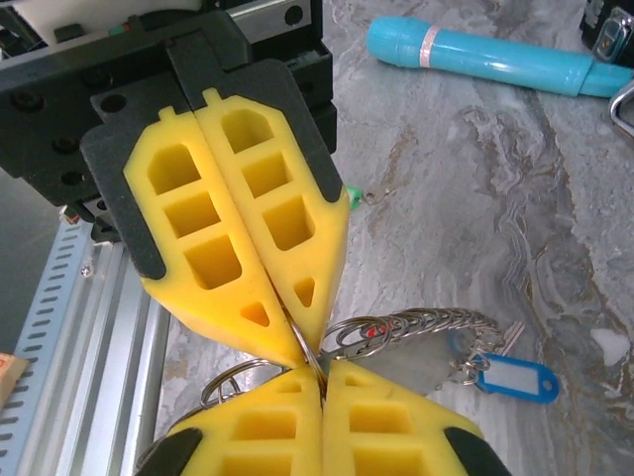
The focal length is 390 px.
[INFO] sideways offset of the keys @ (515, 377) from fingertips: Right by 4.4in
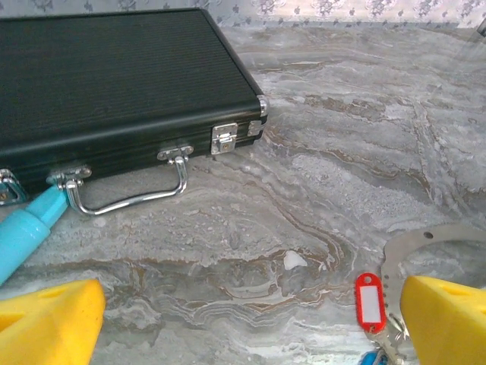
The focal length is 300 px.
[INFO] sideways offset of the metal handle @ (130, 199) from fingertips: Left by 4.4in
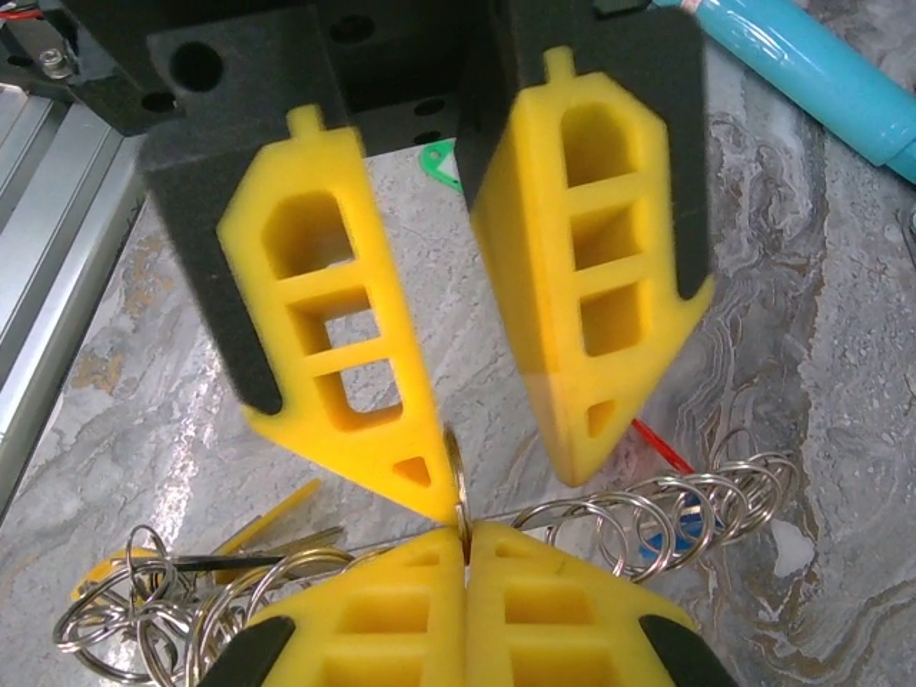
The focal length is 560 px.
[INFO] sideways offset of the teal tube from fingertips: Right by 7.3in
